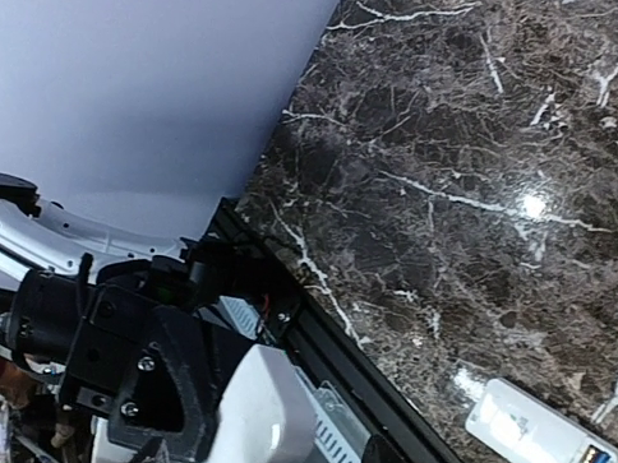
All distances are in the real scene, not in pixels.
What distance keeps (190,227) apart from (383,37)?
46.1 cm

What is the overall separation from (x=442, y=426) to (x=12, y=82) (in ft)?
2.270

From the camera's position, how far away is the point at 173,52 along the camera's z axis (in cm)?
60.8

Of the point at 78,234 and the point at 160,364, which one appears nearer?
the point at 160,364

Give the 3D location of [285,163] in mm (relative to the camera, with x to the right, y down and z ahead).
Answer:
(-36, -105, 673)

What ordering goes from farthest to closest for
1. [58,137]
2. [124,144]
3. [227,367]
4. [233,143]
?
1. [233,143]
2. [124,144]
3. [58,137]
4. [227,367]

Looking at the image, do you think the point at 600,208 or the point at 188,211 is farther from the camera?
the point at 188,211

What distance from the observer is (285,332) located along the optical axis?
57.2cm

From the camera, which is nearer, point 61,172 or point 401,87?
point 401,87

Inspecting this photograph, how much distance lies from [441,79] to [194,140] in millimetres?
405

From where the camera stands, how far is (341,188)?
0.566 meters

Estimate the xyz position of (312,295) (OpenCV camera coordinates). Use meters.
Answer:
(0.004, 0.082, 0.560)

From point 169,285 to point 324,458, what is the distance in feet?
0.991

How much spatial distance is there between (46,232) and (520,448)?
17.86 inches

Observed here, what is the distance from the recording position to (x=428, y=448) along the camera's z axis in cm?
38.5

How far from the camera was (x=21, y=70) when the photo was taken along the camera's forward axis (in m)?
0.498

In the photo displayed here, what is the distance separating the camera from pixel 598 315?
11.93 inches

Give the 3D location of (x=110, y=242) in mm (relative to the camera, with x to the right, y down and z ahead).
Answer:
(-224, 13, 460)

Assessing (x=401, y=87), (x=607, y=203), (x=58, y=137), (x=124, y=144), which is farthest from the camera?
(x=124, y=144)

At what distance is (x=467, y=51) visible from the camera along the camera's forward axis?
458mm

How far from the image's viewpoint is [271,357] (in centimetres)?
11.2

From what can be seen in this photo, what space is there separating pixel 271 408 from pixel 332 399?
0.414m

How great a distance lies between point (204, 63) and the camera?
0.642 meters
